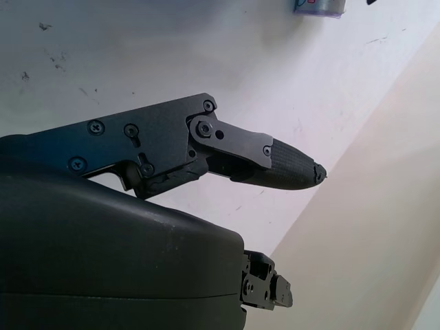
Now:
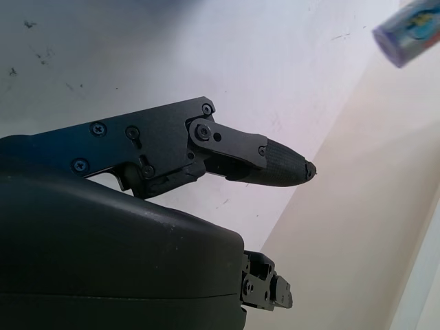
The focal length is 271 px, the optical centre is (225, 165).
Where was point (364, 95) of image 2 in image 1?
[395, 103]
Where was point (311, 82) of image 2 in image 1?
[339, 87]
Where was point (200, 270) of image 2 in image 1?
on the gripper
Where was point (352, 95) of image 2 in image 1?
[382, 102]
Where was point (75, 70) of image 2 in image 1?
[90, 74]
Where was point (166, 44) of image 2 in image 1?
[187, 47]
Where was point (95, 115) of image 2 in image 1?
hidden
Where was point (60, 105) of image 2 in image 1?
[73, 109]
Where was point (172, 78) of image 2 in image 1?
[192, 82]
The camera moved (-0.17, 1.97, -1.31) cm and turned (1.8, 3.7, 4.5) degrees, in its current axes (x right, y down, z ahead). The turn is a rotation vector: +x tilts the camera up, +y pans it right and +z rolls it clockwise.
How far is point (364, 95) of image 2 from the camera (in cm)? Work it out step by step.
In image 1: (395, 103)
Lens distortion: small
Without the rotation = (395, 103) rotated by (-1.8, -3.7, -4.5) degrees = (366, 102)
Disparity in y = 102 - 95 = 7 px, too small to triangulate
Estimated depth ≈ 61.0 cm
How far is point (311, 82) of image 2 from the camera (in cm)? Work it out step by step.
In image 1: (339, 87)
Lens distortion: small
Without the rotation = (339, 87) rotated by (-1.8, -3.7, -4.5) degrees = (312, 90)
Disparity in y = 90 - 82 = 8 px, too small to triangulate
Estimated depth ≈ 48.7 cm
